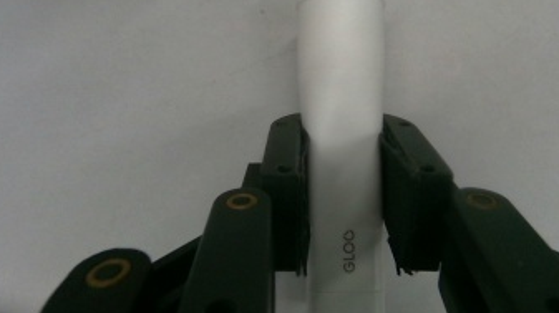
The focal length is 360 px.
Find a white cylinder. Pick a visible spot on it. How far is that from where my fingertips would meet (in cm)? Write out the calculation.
Where the fingertips would meet: pixel (333, 148), depth ~ 11.4 cm
White cylinder: pixel (339, 9), depth ~ 8.0 cm
Forward = object depth - fingertip depth = 8.0 - 11.4 = -3.4 cm
Right of the fingertips ~ -0.1 cm
Down from the fingertips ~ -3.3 cm
Distance = sqrt(forward**2 + right**2 + down**2) = sqrt((-3.4)**2 + (-0.1)**2 + (-3.3)**2) = 4.7 cm
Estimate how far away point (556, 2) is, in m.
0.123
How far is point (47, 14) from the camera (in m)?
0.115
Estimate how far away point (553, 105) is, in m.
0.118
